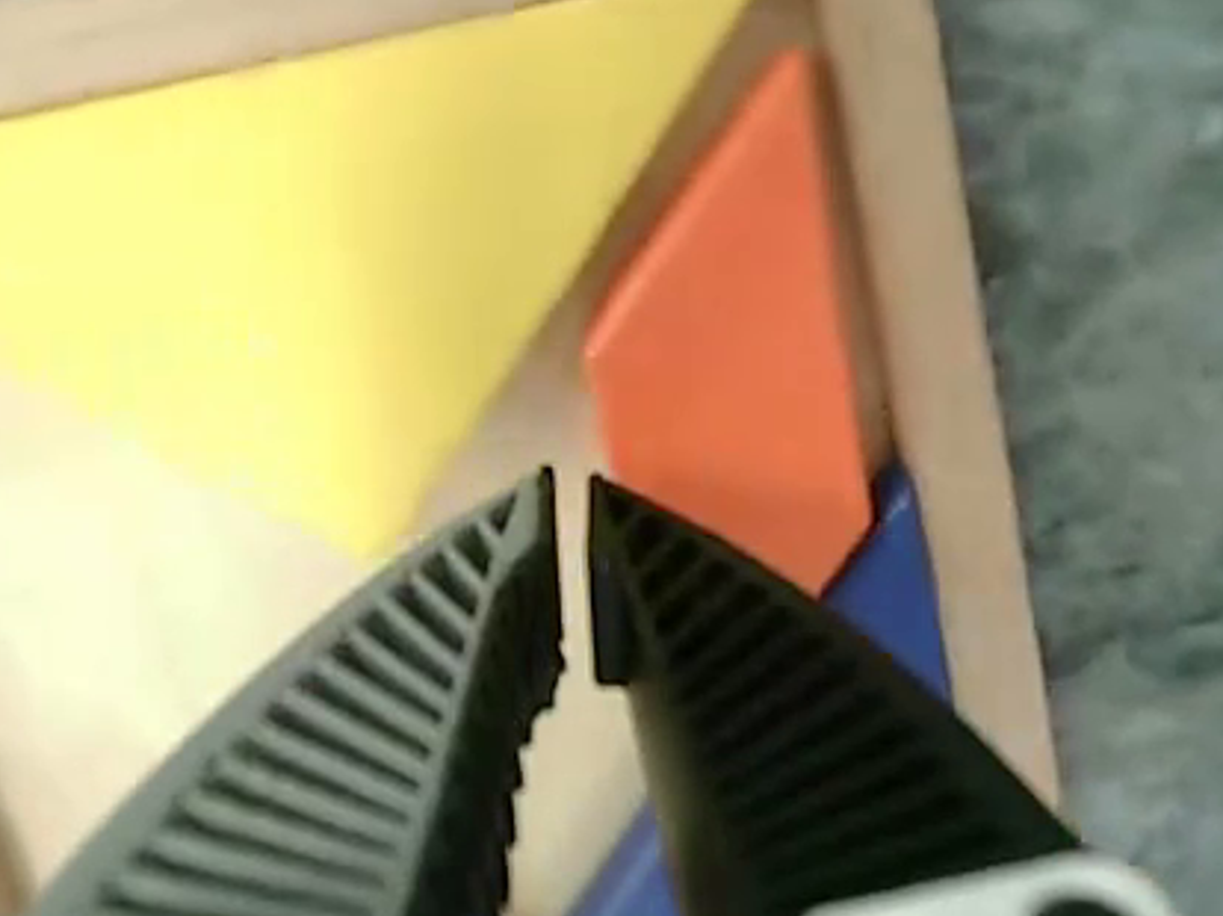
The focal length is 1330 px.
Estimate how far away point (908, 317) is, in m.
0.130
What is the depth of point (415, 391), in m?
0.126
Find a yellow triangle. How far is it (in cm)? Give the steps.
Pixel: (285, 270)
Endpoints: (251, 69), (355, 555)
Size in pixels = √((355 - 251)² + (555 - 69)²) = 497 px
Physical size ≈ 4.6 cm
Depth = focal length × physical size / size in pixels = 1330 × 4.6 / 497 = 12.3 cm
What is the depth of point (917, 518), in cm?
13.6
